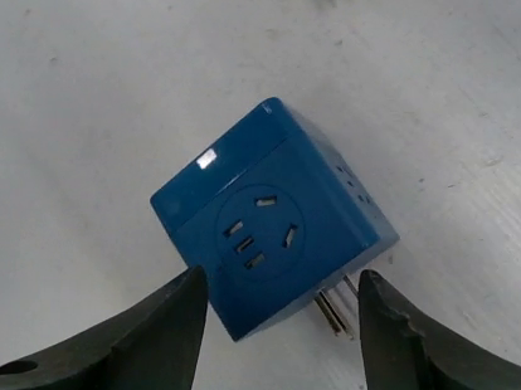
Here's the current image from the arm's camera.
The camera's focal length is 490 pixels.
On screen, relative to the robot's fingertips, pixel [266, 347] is lower.
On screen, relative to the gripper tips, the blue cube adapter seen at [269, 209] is higher.
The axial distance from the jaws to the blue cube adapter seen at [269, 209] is 0.8 inches.
